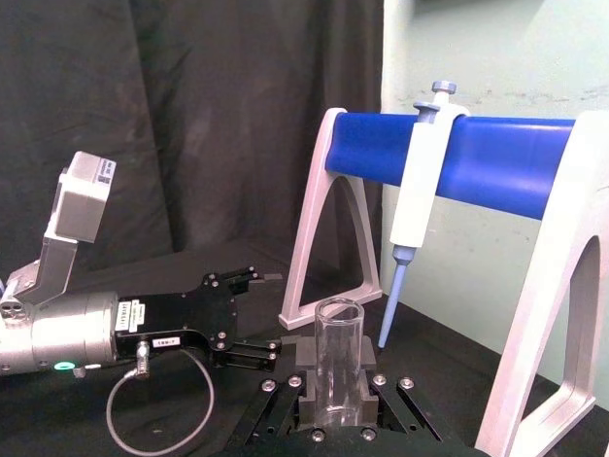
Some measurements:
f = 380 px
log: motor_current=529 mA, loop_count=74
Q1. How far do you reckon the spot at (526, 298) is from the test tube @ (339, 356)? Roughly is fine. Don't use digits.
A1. One hundred eighty-six millimetres.

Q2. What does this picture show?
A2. It shows a gripper holding a clear glass tube near a pipette on a stand, with a second robot gripper on the left.

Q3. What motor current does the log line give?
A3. The motor current is 529 mA.

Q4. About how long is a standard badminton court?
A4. A standard badminton court is about 13.4 metres long.

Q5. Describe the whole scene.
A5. A robot arm with a black gripper reaches in from the left, while another gripper at the bottom holds a clear glass tube upright. Behind them, a white and blue pipette hangs on a stand with a blue bar and pale legs. The work surface is covered in black, with a dark curtain and a pale wall behind.

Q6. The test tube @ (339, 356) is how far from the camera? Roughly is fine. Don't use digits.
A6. One hundred thirty-five millimetres.

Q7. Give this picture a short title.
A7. Robot grippers, glass tube and pipette

